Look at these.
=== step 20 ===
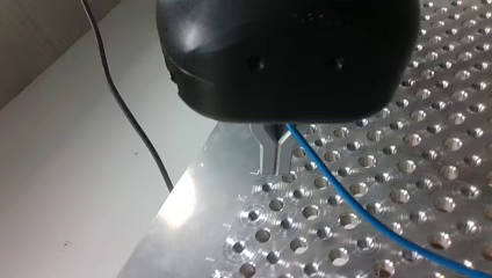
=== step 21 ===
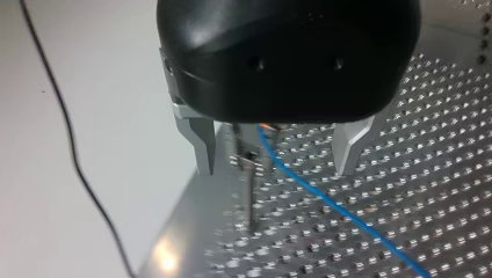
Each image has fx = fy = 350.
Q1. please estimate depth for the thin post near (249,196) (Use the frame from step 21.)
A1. ~10.8 inches

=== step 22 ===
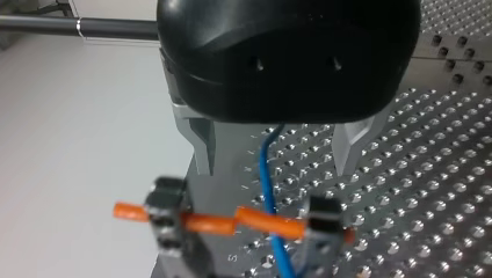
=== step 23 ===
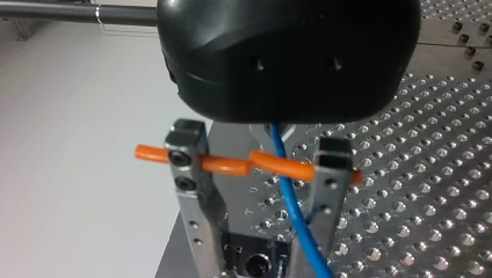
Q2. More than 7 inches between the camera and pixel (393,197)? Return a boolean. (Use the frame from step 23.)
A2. true

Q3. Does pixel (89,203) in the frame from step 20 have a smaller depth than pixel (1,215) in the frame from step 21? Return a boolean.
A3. false

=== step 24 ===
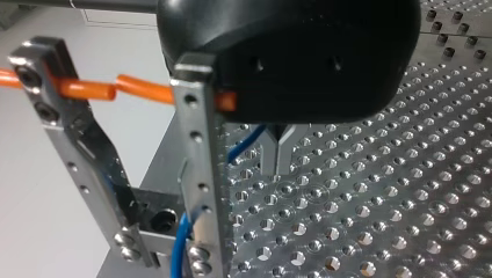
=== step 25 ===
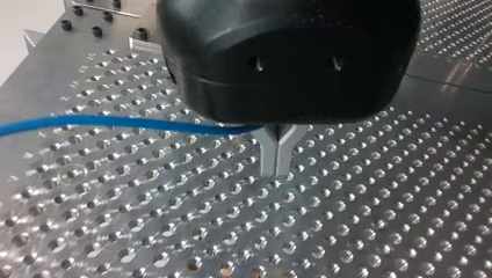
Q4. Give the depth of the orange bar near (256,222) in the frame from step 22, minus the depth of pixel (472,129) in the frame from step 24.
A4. -8.9 inches

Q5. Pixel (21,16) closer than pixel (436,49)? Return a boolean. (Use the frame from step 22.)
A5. false

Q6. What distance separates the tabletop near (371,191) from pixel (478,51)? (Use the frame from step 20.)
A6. ~5.2 inches

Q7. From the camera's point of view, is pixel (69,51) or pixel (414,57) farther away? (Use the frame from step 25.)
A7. pixel (414,57)

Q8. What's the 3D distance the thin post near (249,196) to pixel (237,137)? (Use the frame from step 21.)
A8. ~3.0 inches

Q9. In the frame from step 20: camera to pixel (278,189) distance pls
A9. ~8.0 inches

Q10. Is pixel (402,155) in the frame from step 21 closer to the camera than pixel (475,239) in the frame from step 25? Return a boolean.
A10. false

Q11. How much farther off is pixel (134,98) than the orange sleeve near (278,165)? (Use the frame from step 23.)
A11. ~53.6 inches

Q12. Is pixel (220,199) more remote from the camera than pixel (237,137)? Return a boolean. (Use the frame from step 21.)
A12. true

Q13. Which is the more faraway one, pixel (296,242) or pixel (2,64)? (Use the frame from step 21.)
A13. pixel (2,64)

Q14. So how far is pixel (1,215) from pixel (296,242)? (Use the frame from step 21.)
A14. ~12.4 inches

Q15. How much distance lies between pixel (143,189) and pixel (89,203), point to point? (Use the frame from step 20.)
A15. ~8.1 inches

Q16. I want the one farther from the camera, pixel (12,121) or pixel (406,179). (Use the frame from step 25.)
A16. pixel (406,179)

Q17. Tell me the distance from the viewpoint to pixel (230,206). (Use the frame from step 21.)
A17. ~13.2 inches

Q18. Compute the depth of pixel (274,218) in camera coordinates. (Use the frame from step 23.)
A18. ~9.6 inches

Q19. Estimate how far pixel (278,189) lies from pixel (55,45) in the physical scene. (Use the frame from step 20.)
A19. ~95.5 inches

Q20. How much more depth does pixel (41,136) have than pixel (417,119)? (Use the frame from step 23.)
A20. ~37.5 inches

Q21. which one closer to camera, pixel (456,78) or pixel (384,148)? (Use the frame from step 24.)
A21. pixel (384,148)

